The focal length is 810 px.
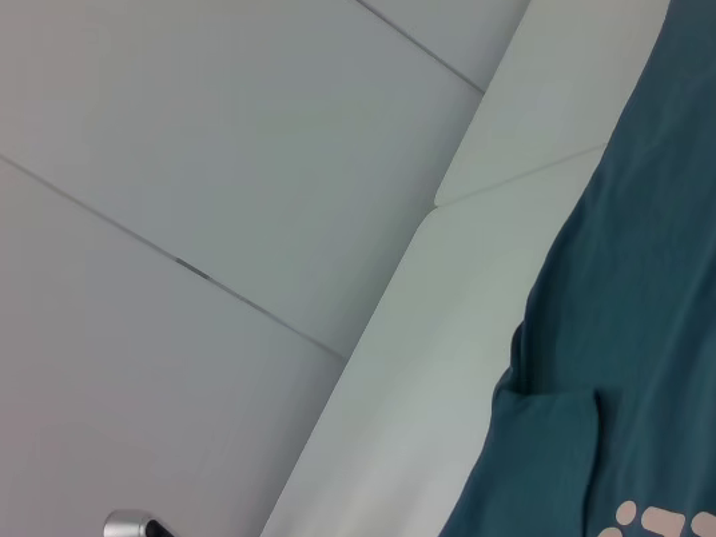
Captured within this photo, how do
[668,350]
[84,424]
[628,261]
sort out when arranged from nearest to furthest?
[668,350] < [628,261] < [84,424]

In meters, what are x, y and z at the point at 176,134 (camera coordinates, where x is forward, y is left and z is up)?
(0.939, 0.211, 0.156)

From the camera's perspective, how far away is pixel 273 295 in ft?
3.186

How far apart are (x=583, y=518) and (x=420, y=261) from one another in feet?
1.590

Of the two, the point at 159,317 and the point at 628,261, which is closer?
the point at 628,261

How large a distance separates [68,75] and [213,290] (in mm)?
288

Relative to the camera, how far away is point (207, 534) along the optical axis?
0.905m

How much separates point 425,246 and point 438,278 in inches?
3.60

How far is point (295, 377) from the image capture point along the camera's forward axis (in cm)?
97.4

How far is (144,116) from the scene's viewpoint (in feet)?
3.039

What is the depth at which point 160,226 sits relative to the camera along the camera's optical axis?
92.8cm

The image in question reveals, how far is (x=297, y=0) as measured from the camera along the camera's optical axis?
0.993m

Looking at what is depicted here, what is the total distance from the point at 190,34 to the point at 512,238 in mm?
469

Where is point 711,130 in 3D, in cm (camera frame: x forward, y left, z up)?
(53.8, -23.2, 9.1)

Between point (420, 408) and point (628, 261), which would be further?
point (420, 408)

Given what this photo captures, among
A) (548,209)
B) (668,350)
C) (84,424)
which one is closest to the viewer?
(668,350)

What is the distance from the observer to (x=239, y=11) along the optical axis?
0.967 m

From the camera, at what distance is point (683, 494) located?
401 millimetres

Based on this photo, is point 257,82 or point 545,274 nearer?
point 545,274

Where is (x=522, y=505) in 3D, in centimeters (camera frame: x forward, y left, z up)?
(50.1, -10.1, -14.5)

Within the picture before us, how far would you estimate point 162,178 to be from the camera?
931 millimetres

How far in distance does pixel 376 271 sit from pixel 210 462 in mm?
303

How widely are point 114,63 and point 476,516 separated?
2.142 ft
